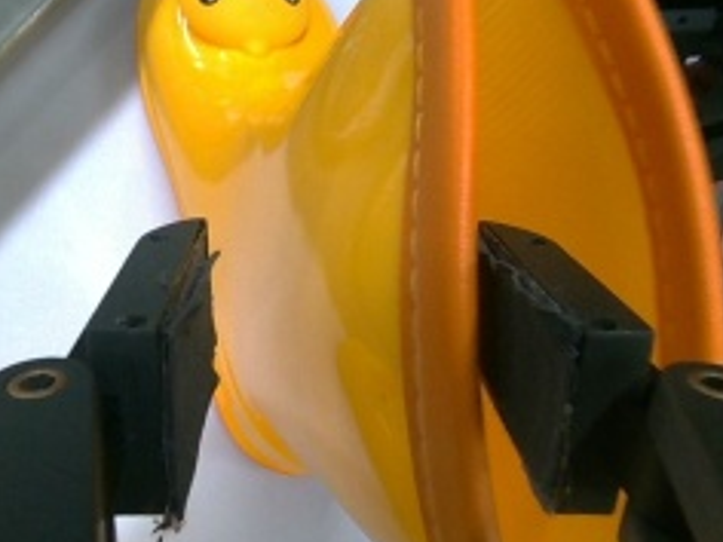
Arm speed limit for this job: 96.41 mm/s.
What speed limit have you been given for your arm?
96.41 mm/s
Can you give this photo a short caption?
Gripper around a shiny yellow boot with a face
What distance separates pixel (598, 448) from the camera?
~0.083 m.
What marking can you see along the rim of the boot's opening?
A line of stitch-like dashes runs along the rim.
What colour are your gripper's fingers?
Black
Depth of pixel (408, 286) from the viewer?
~0.090 m.
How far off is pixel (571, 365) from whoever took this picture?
~0.080 m.
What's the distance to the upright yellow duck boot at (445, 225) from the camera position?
~0.091 m.
